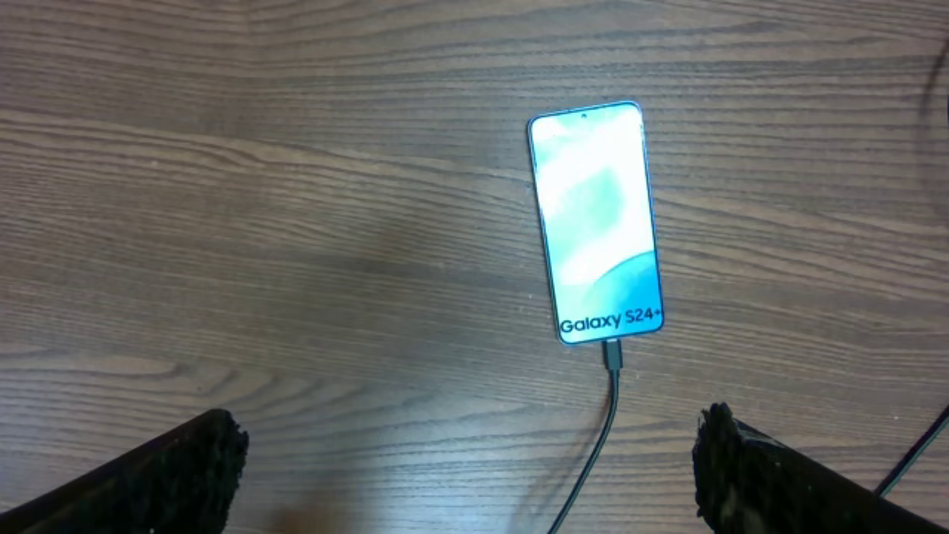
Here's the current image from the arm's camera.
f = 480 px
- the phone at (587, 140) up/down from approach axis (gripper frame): Up 0.8cm.
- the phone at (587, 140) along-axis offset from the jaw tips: 25.3cm.
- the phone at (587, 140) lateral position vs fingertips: Right 7.4cm.
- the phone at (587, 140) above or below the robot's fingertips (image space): Above.
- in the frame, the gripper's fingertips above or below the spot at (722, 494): Above.
